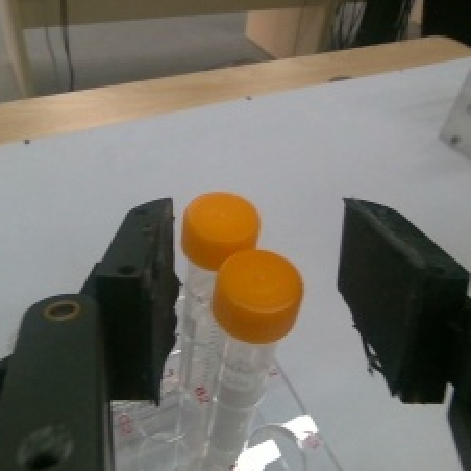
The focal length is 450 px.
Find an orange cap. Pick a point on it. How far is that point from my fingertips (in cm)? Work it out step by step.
Where the fingertips would meet: at (252, 237), depth ≈ 11.2 cm
Orange cap: at (257, 294), depth ≈ 10.2 cm
Ahead = object depth - fingertip depth = 10.2 - 11.2 = -1.0 cm
Right of the fingertips ≈ 0.0 cm
Down from the fingertips ≈ 1.3 cm
Distance = sqrt(ahead^2 + right^2 + down^2) = sqrt((-1.0)^2 + 0.0^2 + 1.3^2) = 1.6 cm
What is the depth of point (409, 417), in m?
0.21
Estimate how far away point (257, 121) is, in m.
0.39
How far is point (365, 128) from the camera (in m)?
0.40
